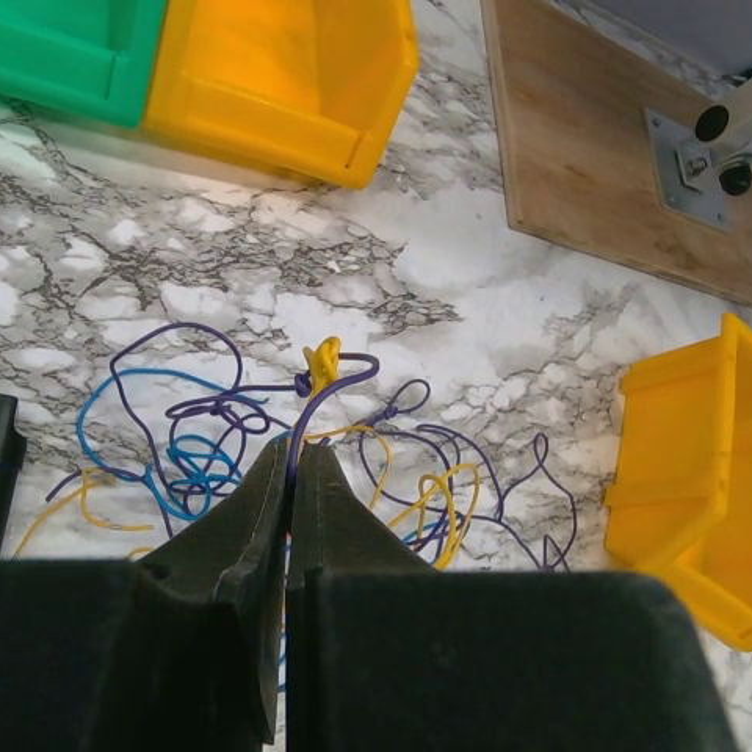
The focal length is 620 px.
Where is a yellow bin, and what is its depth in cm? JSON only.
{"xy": [715, 500], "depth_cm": 33.1}
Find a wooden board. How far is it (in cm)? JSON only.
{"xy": [571, 93], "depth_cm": 48.4}
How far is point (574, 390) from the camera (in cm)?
41.4
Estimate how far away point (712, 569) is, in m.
0.425
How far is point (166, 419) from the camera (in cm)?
27.3
